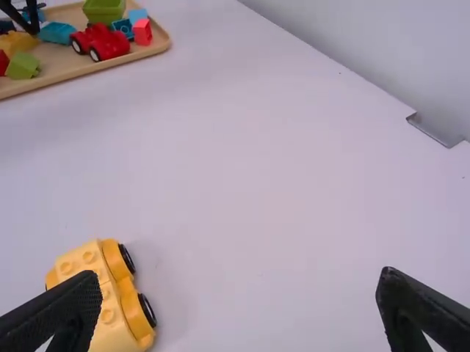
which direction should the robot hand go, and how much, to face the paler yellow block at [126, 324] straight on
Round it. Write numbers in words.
Left: seven centimetres, then down: ten centimetres.
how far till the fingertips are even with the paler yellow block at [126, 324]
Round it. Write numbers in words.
Six centimetres.
